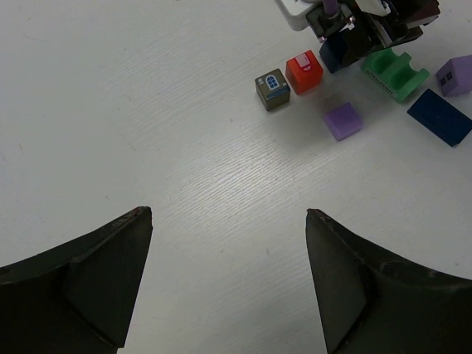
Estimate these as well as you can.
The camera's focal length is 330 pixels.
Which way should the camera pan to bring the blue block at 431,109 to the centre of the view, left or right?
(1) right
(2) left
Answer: 1
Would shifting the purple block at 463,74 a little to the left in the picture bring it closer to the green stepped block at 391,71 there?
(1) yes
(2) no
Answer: 1
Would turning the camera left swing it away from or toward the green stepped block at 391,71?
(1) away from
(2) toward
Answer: 1
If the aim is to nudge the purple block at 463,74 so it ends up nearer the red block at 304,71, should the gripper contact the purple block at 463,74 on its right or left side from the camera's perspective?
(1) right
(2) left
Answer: 1
